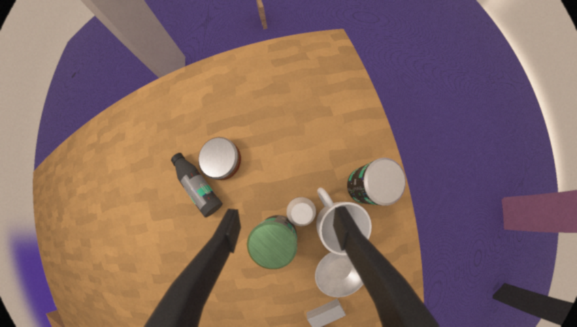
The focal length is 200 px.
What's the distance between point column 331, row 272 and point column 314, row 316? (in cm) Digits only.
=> 10
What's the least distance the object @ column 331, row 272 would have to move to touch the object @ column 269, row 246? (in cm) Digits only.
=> 6
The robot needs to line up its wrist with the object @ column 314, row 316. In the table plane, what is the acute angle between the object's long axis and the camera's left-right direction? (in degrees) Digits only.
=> 27
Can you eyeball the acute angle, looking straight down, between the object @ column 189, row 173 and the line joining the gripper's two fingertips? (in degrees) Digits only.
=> 49
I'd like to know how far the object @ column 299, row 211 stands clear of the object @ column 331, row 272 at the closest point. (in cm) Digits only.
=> 8
